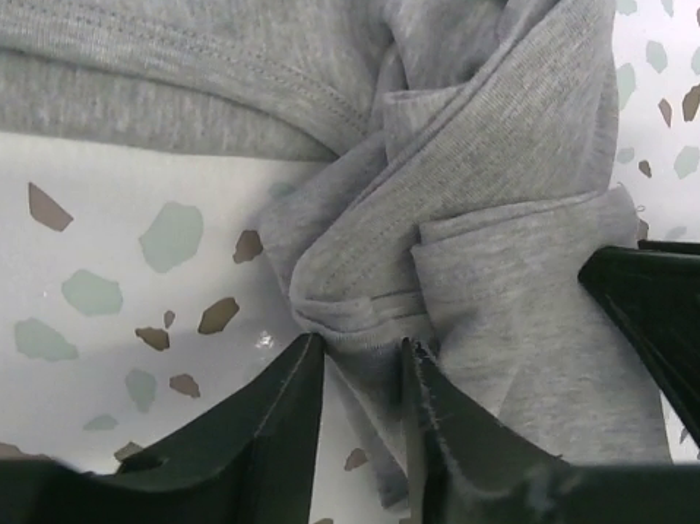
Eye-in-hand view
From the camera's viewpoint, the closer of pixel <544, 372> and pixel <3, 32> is pixel <3, 32>.
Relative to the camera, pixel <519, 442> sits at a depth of 8.1 cm.
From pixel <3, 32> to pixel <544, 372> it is 16.8 cm.
